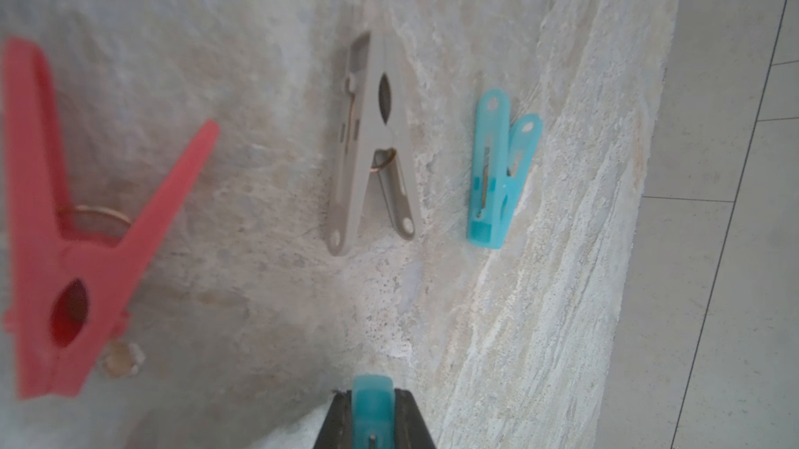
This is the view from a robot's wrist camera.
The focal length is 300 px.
Turned a quarter turn counterclockwise, would the teal clothespin at pixel x=506, y=145 sit above the grey clothespin at pixel x=373, y=139 in the picture?
Answer:
yes
If the wrist camera were aimed at the grey clothespin at pixel x=373, y=139, which way should it pan to aim at the red clothespin at pixel x=77, y=271, right or left?
Answer:
left
If someone denied that the grey clothespin at pixel x=373, y=139 is farther from the camera than the red clothespin at pixel x=77, y=271, would they be right or wrong?
Answer:
wrong
In standard image pixel coordinates, would the check x(the teal clothespin at pixel x=506, y=145) < x(the red clothespin at pixel x=77, y=271) pass?
Answer:
no
Treated as a south-up map, would the teal clothespin at pixel x=506, y=145 lie to the north of the red clothespin at pixel x=77, y=271?
Answer:
no
Using a heat-style depth colormap where near is light and far is dark, would the red clothespin at pixel x=77, y=271 or the teal clothespin at pixel x=506, y=145 be the lighter patch? Answer the teal clothespin at pixel x=506, y=145 or the red clothespin at pixel x=77, y=271.
Answer:
the red clothespin
